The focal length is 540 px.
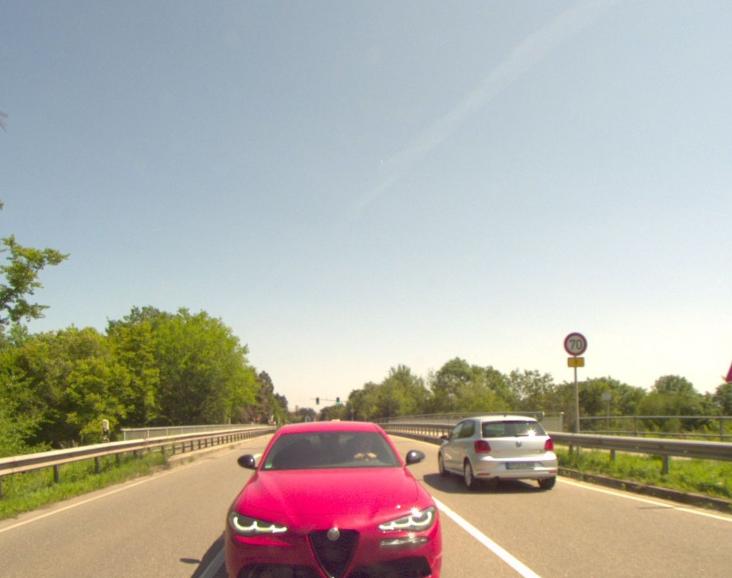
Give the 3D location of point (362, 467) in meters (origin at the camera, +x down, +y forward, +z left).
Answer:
(2.00, 5.83, 0.04)

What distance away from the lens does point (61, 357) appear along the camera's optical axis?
49642mm

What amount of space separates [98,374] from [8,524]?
150 ft

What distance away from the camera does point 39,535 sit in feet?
22.9

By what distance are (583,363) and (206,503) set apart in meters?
9.60

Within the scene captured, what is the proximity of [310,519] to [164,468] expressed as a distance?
13.4 metres

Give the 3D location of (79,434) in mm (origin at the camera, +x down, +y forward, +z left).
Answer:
(13343, 46996, 26965)

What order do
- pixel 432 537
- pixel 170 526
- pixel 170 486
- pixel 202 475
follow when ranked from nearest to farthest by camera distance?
1. pixel 432 537
2. pixel 170 526
3. pixel 170 486
4. pixel 202 475

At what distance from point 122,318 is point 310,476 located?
70087 mm

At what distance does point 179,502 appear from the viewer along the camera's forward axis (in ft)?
31.9

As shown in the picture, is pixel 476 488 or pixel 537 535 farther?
pixel 476 488

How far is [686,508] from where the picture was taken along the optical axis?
27.2 feet

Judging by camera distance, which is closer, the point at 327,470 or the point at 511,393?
the point at 327,470

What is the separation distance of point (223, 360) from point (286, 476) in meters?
66.4

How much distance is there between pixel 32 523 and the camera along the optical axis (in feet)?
25.9

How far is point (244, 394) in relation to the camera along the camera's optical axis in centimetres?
6031

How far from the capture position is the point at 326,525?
3868 mm

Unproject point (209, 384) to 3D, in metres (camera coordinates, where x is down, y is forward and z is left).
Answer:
(10.71, 59.46, 17.94)

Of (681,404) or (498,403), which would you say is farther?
(681,404)

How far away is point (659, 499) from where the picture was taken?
894 cm

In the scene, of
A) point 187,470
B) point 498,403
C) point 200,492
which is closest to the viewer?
point 200,492

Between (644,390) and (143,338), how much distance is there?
67766 millimetres

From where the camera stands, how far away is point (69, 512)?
28.5 ft
